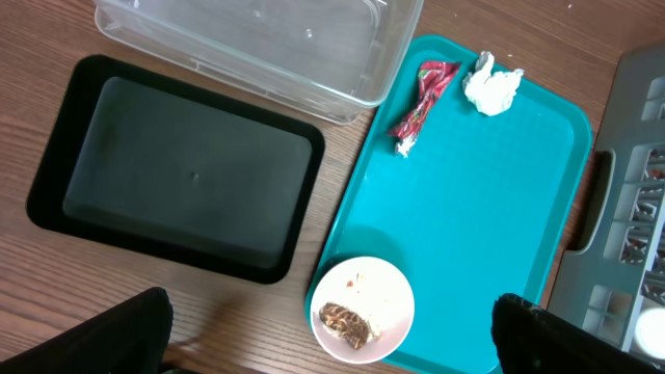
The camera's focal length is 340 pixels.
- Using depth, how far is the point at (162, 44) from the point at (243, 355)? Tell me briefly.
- Just about 37.1 cm.
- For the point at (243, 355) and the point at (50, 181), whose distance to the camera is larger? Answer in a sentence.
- I think the point at (243, 355).
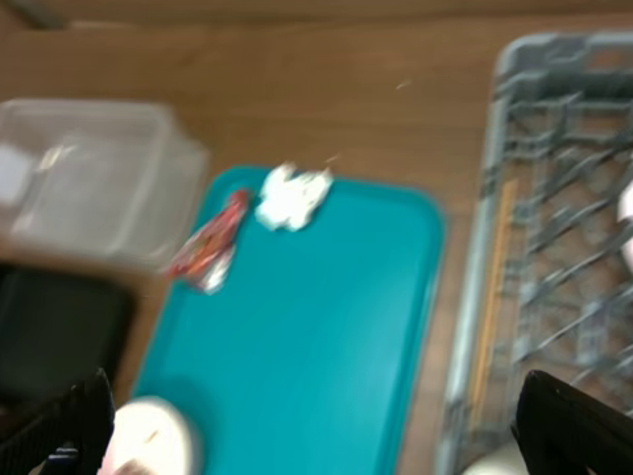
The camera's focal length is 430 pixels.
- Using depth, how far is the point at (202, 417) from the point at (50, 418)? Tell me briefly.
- Just about 44.1 cm.
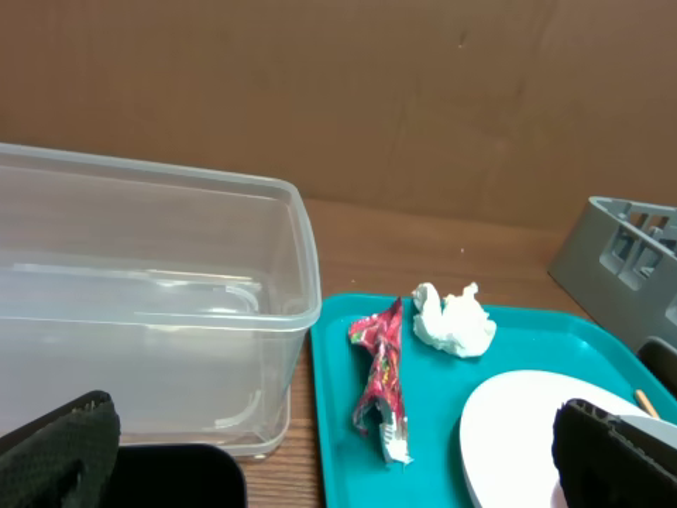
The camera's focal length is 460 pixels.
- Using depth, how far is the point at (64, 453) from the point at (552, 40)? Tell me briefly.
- Just about 64.5 cm.
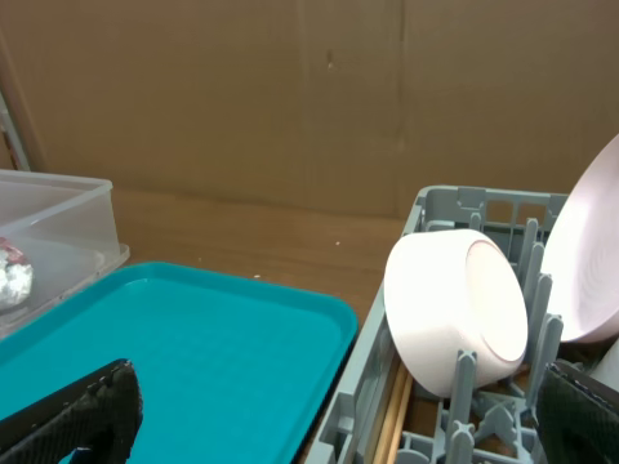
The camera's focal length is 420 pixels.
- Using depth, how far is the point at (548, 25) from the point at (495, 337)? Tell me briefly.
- Just about 40.6 cm.
